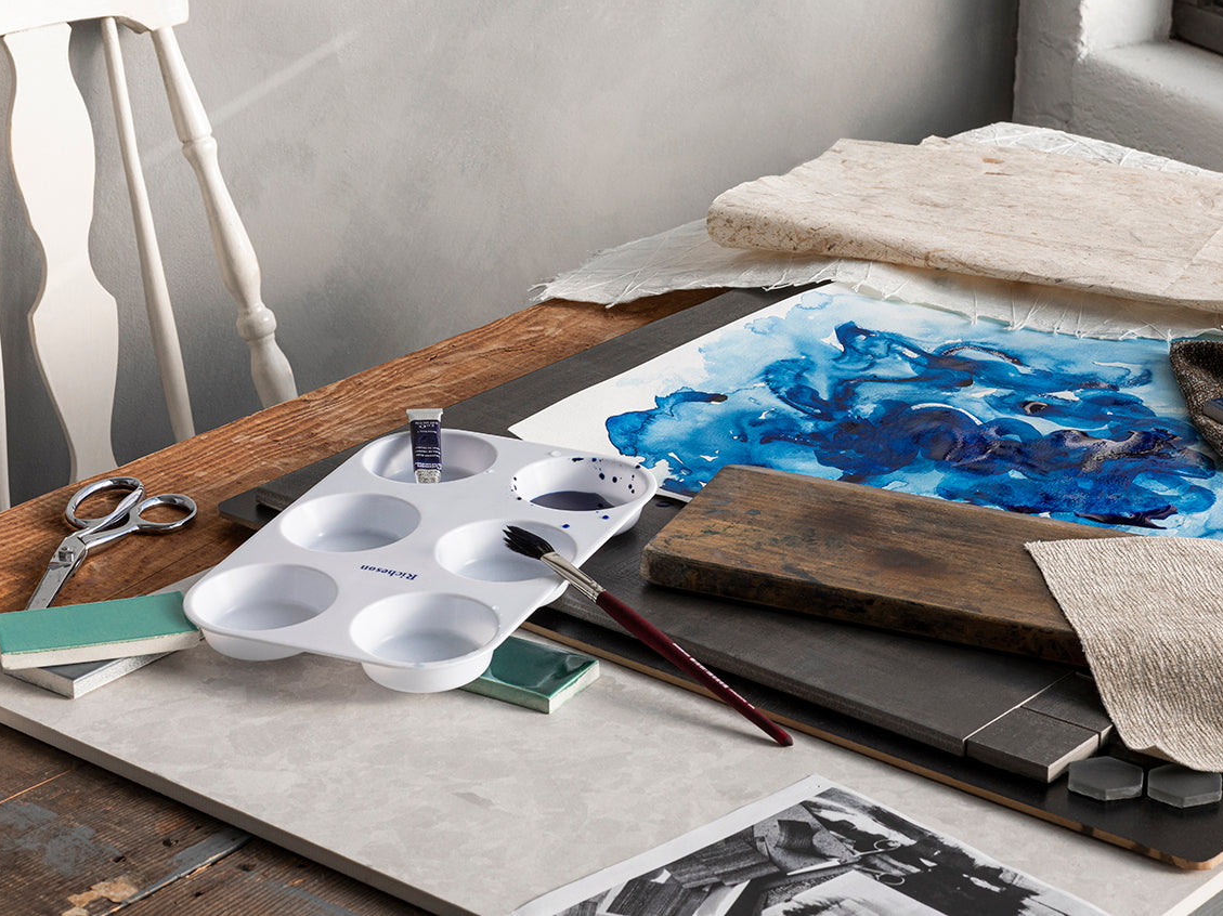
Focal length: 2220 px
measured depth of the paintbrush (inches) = 41
